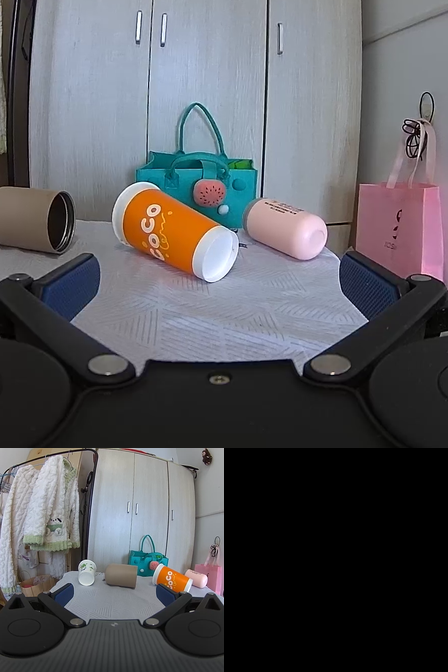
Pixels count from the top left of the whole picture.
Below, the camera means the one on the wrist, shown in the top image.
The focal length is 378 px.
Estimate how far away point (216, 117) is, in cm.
108.2
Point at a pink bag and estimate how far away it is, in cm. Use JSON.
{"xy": [403, 224], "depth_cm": 84.0}
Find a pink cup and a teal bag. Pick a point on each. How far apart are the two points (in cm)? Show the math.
Pink cup: pixel (287, 228), depth: about 44.8 cm
Teal bag: pixel (204, 180), depth: about 87.5 cm
Gap across the image: about 12.3 cm
Depth gap = 87.5 - 44.8 = 42.7 cm
Straight-line distance = sqrt(gap across the image^2 + depth gap^2) = sqrt(12.3^2 + 42.7^2) = 44.4 cm
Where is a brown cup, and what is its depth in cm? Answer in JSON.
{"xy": [29, 219], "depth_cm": 38.3}
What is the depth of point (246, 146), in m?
1.112
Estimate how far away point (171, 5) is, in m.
1.009
